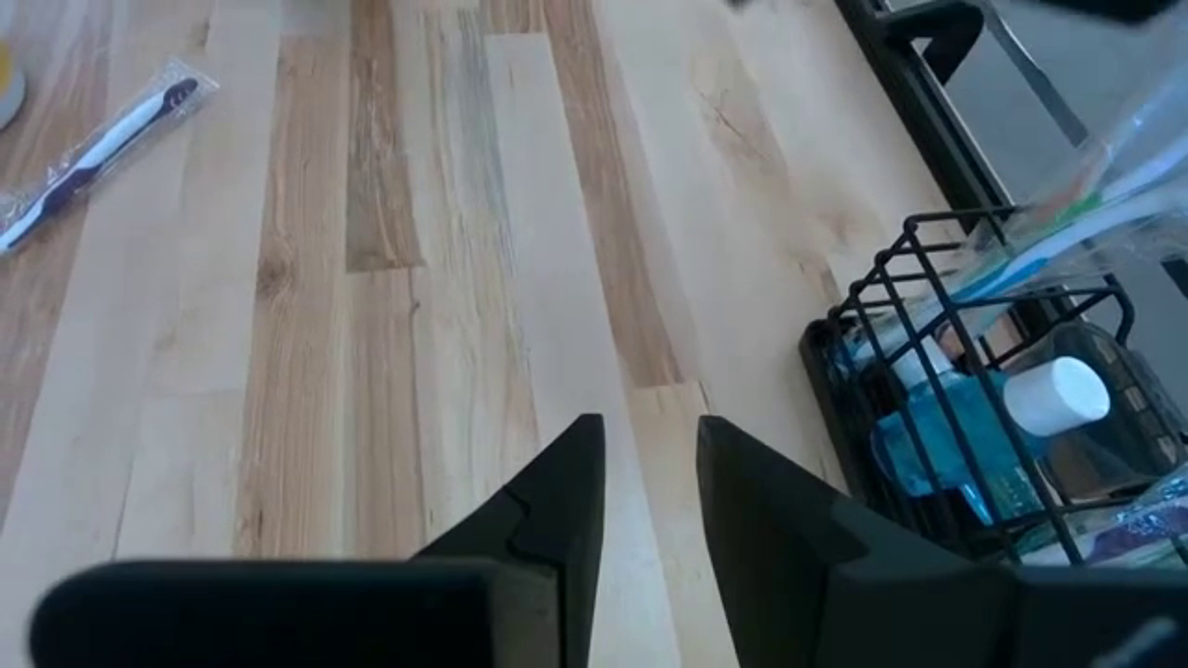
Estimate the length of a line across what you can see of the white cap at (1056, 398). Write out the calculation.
Physical span ~ 2.2 cm
Edges: (1045, 365), (1067, 430)
Apparent span = sqrt((1067 - 1045)**2 + (430 - 365)**2) = 69 px
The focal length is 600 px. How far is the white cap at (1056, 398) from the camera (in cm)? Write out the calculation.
Distance from the camera = focal length * physical span / apparent span = 600 * 2.2 / 69 = 19.1 cm
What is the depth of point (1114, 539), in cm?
18.5
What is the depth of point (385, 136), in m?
0.357
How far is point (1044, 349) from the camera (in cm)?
22.1
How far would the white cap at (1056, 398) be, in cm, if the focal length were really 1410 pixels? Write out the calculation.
Distance from the camera = focal length * physical span / apparent span = 1410 * 2.2 / 69 = 45.0 cm
